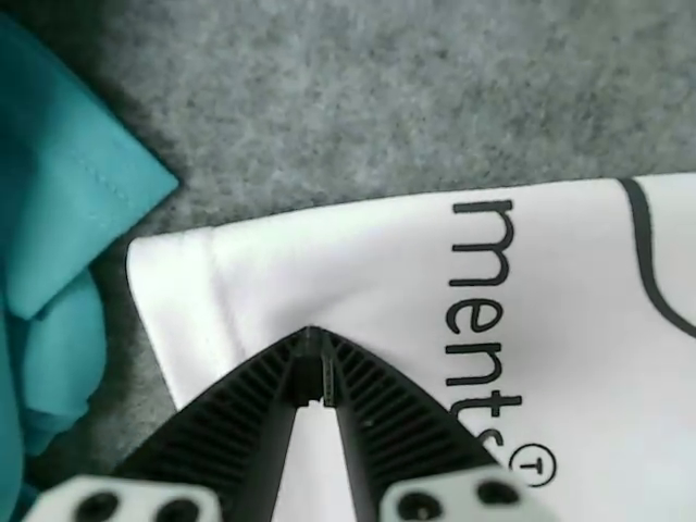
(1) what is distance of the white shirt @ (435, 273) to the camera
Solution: 11.1 centimeters
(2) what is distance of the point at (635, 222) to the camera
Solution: 11.1 centimeters
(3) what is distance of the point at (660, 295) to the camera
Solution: 11.6 centimeters
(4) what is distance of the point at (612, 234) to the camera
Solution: 11.1 centimeters
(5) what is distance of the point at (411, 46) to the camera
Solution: 10.0 centimeters
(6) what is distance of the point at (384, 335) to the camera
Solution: 11.6 centimeters
